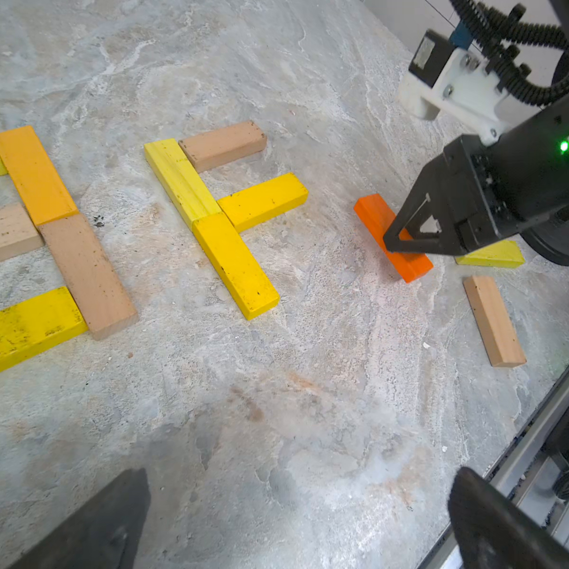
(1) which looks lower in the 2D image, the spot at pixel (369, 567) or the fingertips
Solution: The spot at pixel (369, 567).
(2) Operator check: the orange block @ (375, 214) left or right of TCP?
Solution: Right.
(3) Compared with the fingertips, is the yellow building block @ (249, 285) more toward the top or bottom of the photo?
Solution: Top.
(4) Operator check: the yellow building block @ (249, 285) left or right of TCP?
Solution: Left.
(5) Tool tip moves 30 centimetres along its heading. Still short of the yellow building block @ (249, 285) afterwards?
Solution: No.
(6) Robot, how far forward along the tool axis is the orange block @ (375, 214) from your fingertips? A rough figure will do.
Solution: 0.26 metres.
